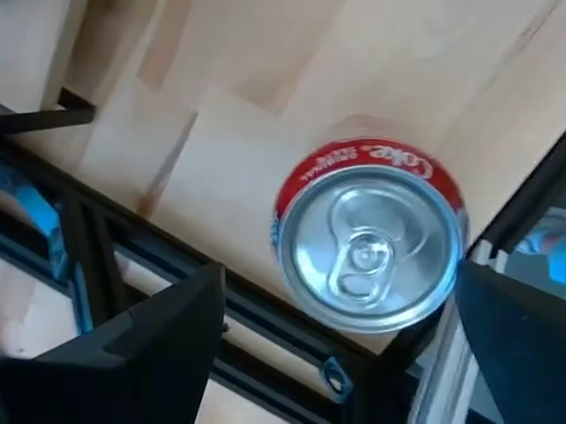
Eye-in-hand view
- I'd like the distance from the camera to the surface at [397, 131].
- 21.7 cm.
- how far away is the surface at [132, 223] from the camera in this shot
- 25.5 cm.
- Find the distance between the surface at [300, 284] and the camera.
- 12.2 cm.
